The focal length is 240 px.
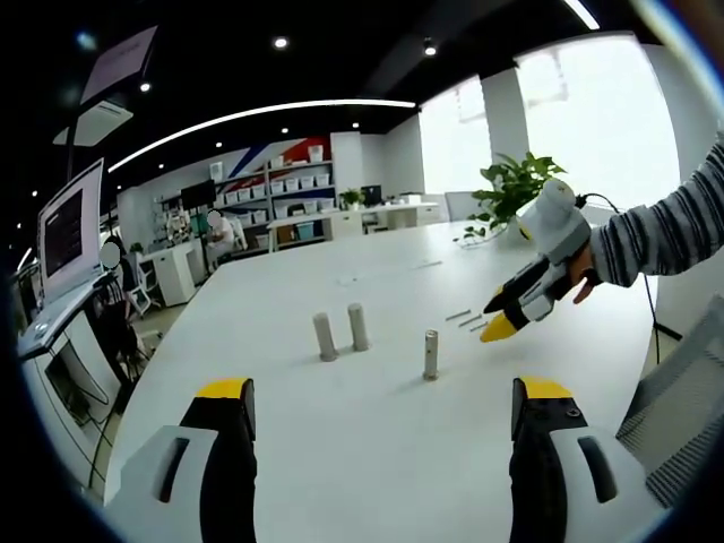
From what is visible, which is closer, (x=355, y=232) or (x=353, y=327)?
(x=353, y=327)

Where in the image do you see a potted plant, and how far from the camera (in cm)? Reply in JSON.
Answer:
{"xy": [515, 187], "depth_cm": 71.6}

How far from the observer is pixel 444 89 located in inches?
119.59

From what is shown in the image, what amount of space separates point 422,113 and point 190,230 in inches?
188.78

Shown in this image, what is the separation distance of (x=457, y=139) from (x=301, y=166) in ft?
10.739

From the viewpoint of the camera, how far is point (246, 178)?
4427 mm

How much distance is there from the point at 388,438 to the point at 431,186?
4518 mm

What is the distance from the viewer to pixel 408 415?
8.24 inches

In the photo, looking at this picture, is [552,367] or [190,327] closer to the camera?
[552,367]

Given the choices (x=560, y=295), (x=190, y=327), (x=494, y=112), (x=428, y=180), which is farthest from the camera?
(x=428, y=180)

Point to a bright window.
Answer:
(594, 113)

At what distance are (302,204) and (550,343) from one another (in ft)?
16.899

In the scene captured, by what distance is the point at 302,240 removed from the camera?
4650 millimetres

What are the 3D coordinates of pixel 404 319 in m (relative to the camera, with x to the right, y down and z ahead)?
(0.044, 0.070, 0.395)

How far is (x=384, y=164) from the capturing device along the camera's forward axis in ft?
18.114

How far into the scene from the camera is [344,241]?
1.107 metres

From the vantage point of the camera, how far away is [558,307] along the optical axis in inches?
13.97

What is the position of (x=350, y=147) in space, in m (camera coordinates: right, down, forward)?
(-0.653, -3.037, 5.002)

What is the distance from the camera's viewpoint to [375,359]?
11.91 inches

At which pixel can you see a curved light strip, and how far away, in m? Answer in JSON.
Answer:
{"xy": [261, 111], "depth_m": 2.910}
